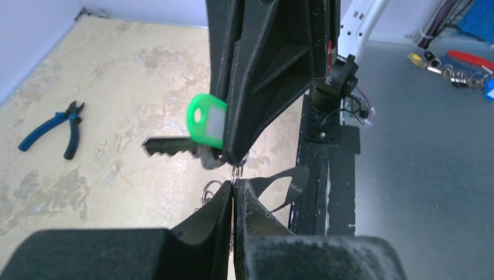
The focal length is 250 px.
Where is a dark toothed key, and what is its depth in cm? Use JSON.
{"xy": [167, 146], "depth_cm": 9.9}
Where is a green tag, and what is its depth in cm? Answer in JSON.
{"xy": [206, 110], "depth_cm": 11.2}
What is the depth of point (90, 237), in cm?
3.2
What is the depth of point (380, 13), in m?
0.414
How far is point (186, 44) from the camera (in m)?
0.702
